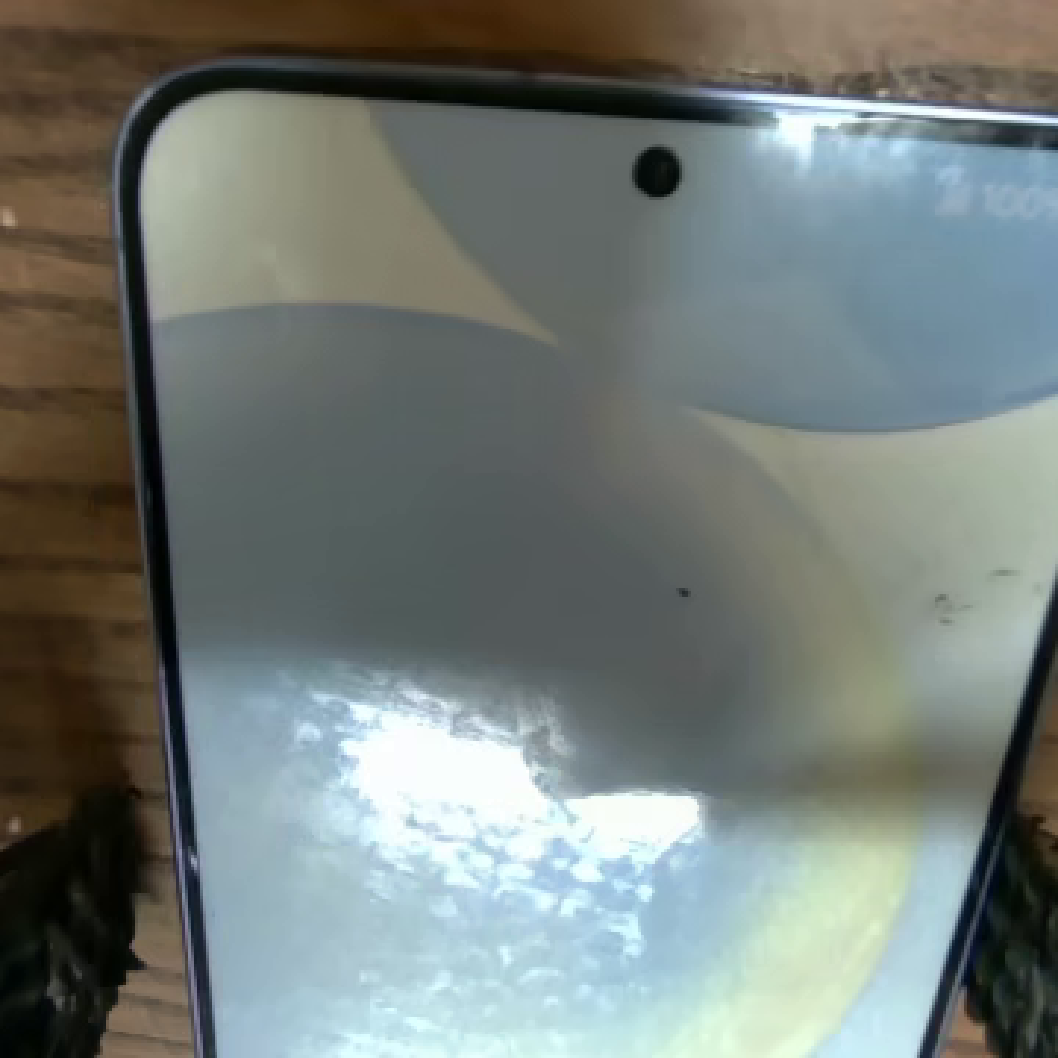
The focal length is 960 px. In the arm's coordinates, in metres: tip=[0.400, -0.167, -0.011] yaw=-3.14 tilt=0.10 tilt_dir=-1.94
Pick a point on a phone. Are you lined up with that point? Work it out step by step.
Phone: pixel (639, 368)
Spot straight below the gripper: (551, 869)
Offset right in the picture ≈ 0.007 m
Offset up in the picture ≈ 0.051 m
Picture right, in the arm's axes = (cos(yaw), sin(yaw)) = (cos(-3.14), sin(-3.14)) = (-1.000, -0.002)
Picture up, in the arm's axes = (-sin(yaw), cos(yaw)) = (0.002, -1.000)
Move = offset right × picture right + offset up × picture up = 0.007 × (-1.000, -0.002) + 0.051 × (0.002, -1.000) = (-0.007, -0.051) m
New position = tip + move = (0.400, -0.167) + (-0.007, -0.051) = (0.393, -0.218) m
Length of the move = √((-0.007)² + (-0.051)²) = 0.051 m
Lined up (within 0.02 m)? 0.051 ≥ 0.02, so no
